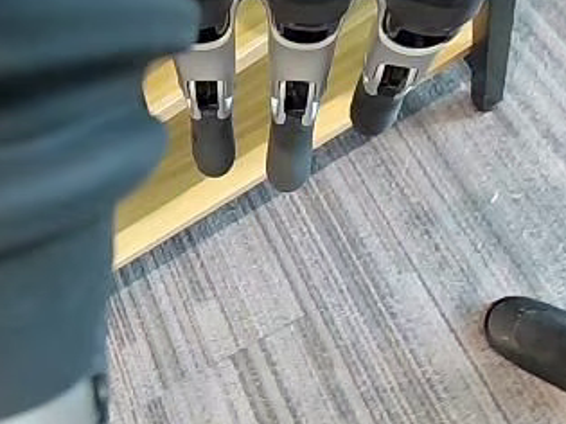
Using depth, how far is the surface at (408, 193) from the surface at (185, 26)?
The distance from the surface at (408, 193) to the surface at (185, 26) is 551 millimetres.
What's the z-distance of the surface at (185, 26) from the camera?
From the look of it, the surface at (185, 26) is 59 millimetres from the camera.
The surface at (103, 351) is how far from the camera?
The distance between the lens and the surface at (103, 351) is 65 millimetres.
